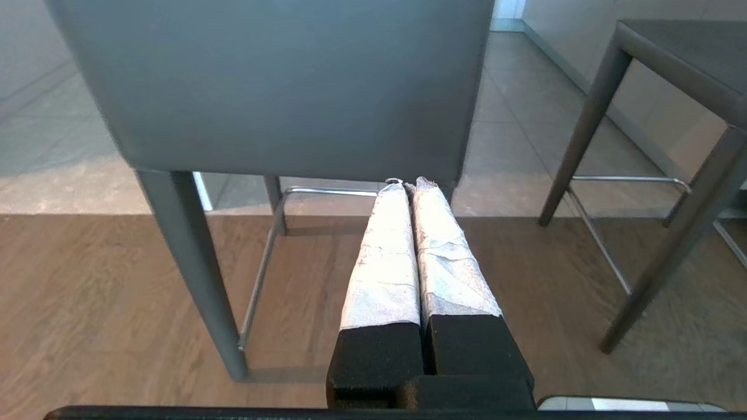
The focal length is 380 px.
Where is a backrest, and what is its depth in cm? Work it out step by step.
Position in the image: (292, 88)
Opposite edges: (93, 93), (476, 93)
Size in the image = 476 - 93 = 383 px
True size ≈ 35.9 cm
Depth = focal length × true size / size in the image = 380 × 35.9 / 383 = 35.6 cm
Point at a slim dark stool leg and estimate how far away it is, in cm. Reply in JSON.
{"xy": [170, 188], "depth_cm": 44.2}
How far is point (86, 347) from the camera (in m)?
0.81
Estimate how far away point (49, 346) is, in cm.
81.2
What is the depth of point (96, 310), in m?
0.88
